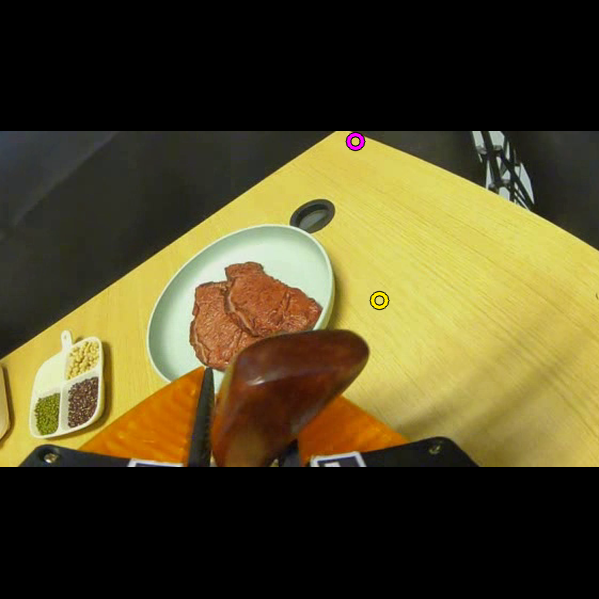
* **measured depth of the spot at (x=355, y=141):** 43.8 centimetres
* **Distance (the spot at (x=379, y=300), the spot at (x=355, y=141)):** 29.3 centimetres
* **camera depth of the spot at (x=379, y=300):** 28.6 centimetres
